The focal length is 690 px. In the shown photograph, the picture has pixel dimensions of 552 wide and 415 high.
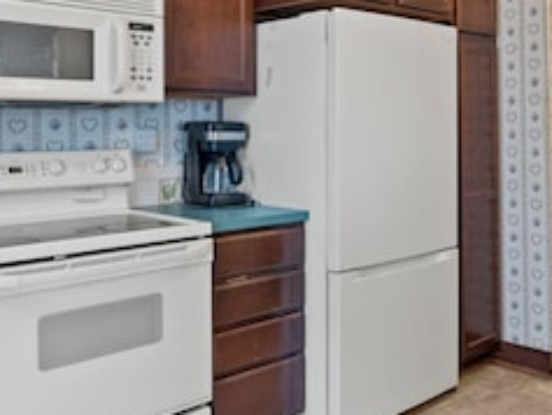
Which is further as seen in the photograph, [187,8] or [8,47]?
[187,8]

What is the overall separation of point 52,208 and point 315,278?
101 cm

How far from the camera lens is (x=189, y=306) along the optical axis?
244cm

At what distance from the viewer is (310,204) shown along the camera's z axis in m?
2.77

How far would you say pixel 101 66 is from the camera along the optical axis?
95.1 inches

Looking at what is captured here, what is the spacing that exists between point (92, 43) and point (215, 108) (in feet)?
2.71

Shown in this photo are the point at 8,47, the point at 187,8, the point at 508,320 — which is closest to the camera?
the point at 8,47

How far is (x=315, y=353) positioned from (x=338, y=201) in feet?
2.02

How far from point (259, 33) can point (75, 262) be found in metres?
1.25

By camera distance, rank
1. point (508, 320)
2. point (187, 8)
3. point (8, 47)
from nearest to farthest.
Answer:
point (8, 47), point (187, 8), point (508, 320)

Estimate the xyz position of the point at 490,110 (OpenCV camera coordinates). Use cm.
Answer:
(110, -49, 338)

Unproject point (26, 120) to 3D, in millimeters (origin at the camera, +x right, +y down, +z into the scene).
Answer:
(-890, -336, 2681)

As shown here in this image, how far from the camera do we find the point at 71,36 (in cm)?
238

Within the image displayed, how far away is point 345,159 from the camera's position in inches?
105

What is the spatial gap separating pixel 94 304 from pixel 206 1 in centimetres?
124

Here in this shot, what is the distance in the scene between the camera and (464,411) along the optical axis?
3040 millimetres

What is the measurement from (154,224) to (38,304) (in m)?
0.49

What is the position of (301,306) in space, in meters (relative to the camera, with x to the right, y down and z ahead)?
(0.12, 0.38, 2.86)

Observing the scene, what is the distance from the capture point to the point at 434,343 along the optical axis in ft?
10.2

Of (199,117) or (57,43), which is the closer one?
(57,43)

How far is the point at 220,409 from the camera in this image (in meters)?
2.68

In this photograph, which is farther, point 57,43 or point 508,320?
point 508,320

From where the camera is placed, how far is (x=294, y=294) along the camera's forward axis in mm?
2839
